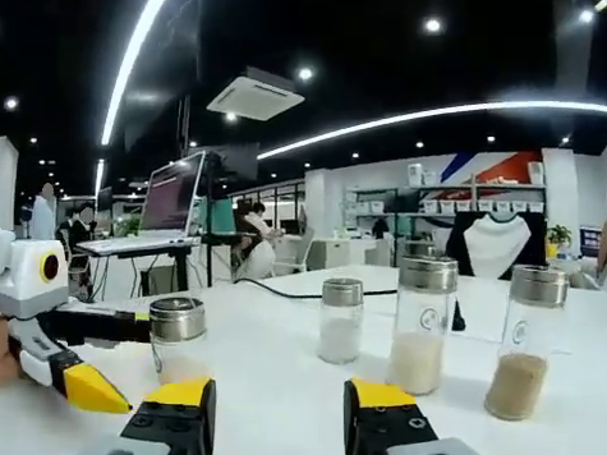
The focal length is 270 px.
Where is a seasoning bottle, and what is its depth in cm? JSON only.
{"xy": [428, 279], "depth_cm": 18.8}
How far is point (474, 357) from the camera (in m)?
0.25
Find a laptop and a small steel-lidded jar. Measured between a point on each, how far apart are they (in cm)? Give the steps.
Laptop: pixel (173, 183), depth ≈ 74.7 cm
Small steel-lidded jar: pixel (340, 327), depth ≈ 27.0 cm
Difference in the image plane ≈ 48.9 cm
Depth difference = 74.7 − 27.0 = 47.7 cm
Total distance = √(difference in the image plane² + depth difference²) = √(48.9² + 47.7²) = 68.3 cm
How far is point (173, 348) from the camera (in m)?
0.17
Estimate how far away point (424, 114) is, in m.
2.98
